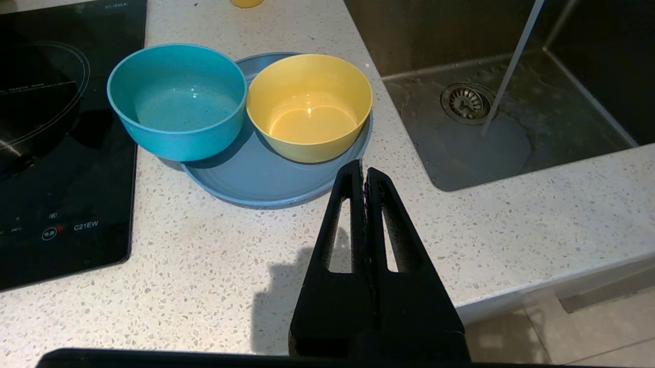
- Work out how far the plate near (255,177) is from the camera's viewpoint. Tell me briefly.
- Estimated at 324 mm.
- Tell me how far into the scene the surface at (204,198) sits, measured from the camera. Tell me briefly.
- It's 315 mm away.
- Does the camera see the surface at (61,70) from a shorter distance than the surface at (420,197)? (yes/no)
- No.
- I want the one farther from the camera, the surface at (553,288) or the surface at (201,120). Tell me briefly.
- the surface at (201,120)
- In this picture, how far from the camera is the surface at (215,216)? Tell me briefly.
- 305 mm or so.
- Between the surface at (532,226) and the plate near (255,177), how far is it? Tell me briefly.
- ~260 mm
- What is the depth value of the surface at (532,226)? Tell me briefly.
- Looks like 300 mm.
